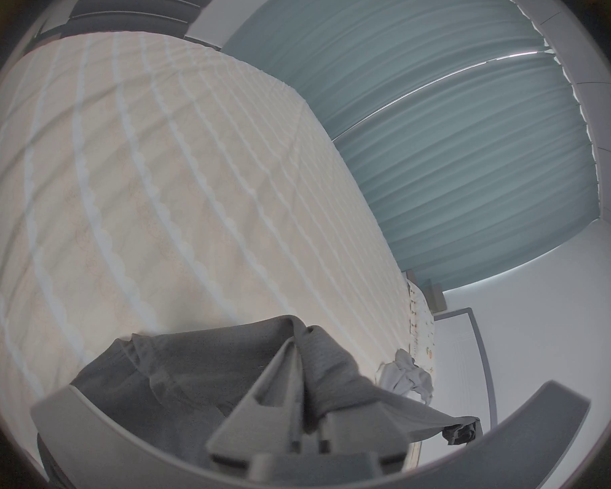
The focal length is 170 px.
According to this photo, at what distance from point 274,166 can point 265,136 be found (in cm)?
10.6

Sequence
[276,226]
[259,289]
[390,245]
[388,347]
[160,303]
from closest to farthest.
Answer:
[160,303], [259,289], [276,226], [388,347], [390,245]

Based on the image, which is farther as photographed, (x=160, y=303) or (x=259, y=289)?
(x=259, y=289)

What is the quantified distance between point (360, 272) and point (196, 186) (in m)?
0.512

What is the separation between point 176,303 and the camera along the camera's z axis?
154 millimetres

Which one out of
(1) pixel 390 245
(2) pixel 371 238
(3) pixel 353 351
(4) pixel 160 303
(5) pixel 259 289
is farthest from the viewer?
(1) pixel 390 245

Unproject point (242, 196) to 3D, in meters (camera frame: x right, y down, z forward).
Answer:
(-0.106, -0.081, 0.281)

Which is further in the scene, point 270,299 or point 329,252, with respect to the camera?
point 329,252

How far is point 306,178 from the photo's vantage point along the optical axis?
49.8 cm

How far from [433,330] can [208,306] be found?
155.6 cm

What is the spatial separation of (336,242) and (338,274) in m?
0.101

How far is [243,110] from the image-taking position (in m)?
0.370

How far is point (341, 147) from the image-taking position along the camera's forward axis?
1.261 metres

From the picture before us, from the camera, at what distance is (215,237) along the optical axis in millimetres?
219

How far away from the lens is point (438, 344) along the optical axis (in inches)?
38.38

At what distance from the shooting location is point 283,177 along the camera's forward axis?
1.315ft

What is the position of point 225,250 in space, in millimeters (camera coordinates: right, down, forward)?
(-108, 7, 224)

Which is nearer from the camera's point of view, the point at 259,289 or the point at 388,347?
the point at 259,289

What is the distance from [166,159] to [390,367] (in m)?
0.702

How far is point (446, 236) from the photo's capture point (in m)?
1.208

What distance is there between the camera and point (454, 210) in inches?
43.18

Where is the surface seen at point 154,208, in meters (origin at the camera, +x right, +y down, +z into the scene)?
(-0.178, -0.044, 0.164)

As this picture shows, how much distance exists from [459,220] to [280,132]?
1.457m
